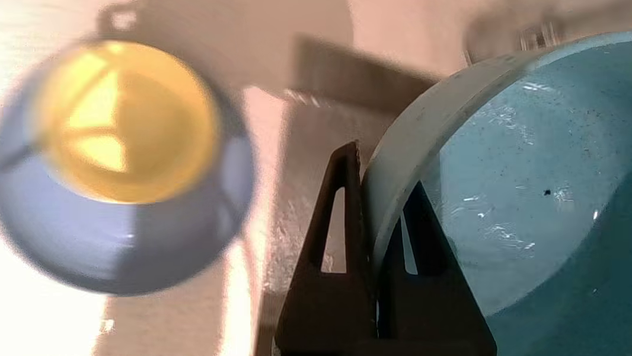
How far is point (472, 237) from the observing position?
0.147m

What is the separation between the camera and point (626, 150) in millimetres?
133

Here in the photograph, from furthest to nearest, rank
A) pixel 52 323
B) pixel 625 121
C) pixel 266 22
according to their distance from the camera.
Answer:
pixel 266 22 → pixel 52 323 → pixel 625 121

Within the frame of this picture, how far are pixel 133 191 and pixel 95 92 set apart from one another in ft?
0.274

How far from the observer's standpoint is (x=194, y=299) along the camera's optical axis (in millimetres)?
348

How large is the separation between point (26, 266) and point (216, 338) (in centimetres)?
16.2

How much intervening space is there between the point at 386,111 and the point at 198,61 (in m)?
0.226

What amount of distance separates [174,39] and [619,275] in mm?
367

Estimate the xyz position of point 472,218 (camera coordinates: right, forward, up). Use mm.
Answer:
(60, 145, -15)

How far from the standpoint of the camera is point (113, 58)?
0.972 ft

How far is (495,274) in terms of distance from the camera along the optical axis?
15.1cm

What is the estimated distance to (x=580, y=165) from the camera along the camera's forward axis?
0.140 meters

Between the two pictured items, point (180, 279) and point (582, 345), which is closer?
point (582, 345)

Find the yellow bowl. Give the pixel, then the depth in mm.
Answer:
(124, 121), 329 mm

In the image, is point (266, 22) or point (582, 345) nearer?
point (582, 345)

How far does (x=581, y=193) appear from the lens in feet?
0.474

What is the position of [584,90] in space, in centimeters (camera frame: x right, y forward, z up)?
(8.8, 12.2, 2.9)

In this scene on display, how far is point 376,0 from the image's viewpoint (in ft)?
1.512
